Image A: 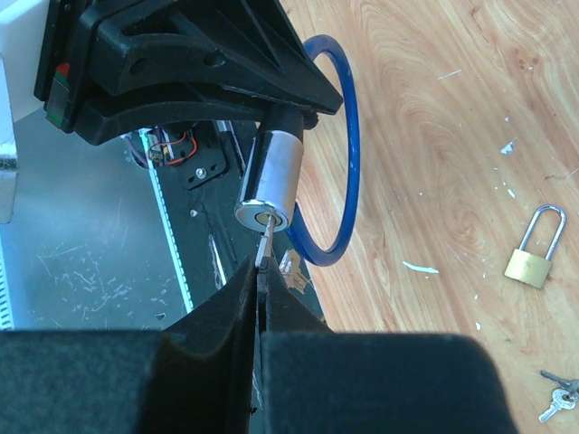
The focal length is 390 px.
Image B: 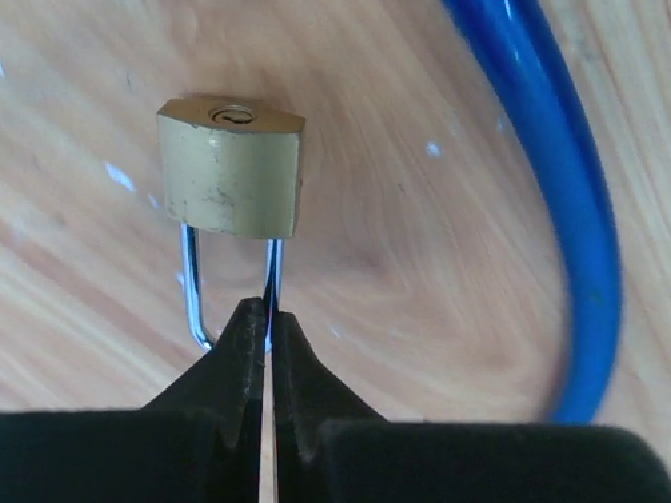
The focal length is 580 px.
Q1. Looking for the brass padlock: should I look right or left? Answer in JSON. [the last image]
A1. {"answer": "left"}

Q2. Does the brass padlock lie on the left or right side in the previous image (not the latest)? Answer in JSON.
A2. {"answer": "right"}

